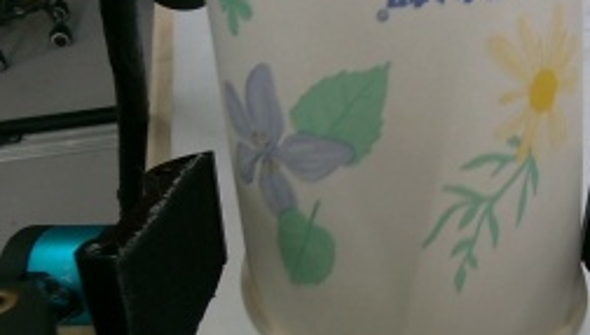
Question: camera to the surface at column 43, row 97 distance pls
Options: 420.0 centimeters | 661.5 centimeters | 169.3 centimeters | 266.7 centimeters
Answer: 169.3 centimeters

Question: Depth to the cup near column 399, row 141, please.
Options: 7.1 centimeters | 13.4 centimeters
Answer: 7.1 centimeters

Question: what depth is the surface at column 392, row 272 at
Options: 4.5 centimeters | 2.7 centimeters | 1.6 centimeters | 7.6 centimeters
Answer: 7.6 centimeters

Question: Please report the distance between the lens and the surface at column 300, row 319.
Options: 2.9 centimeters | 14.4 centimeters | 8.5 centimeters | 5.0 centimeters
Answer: 8.5 centimeters

